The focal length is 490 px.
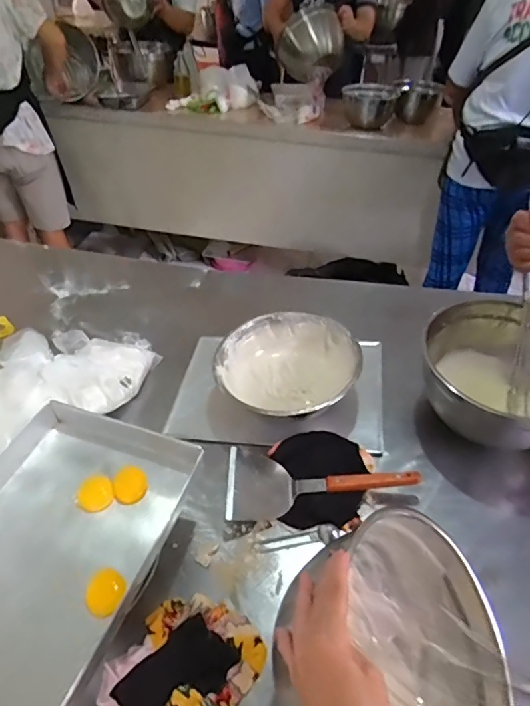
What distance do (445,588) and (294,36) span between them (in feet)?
6.226

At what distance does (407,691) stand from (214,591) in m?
0.243

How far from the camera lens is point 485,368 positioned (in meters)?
0.816

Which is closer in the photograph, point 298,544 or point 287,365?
point 298,544

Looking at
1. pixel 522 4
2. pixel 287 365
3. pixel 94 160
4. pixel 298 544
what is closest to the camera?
pixel 298 544

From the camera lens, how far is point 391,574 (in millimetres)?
558

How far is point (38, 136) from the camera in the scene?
1.678 meters

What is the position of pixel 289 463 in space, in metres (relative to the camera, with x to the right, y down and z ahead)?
(0.036, 0.165, 0.728)

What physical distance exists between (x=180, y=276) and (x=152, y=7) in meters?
1.410

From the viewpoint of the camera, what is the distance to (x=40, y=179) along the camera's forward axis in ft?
5.857

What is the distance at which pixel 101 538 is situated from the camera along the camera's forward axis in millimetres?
592

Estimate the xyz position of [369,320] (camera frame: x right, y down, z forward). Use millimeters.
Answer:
(225, -70, 1050)

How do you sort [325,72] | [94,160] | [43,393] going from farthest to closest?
[94,160] → [325,72] → [43,393]

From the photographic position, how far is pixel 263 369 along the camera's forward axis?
851mm

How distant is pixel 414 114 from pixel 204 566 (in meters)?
1.845

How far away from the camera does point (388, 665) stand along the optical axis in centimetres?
53.0

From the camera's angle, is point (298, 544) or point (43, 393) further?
point (43, 393)

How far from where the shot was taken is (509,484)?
2.395 feet

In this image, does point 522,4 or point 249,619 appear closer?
point 249,619

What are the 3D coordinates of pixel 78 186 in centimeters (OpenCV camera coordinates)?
(-92.6, -83.0, 242.0)

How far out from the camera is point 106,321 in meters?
1.040

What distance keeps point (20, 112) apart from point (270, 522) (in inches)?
63.57

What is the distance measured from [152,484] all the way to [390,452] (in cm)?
36.0
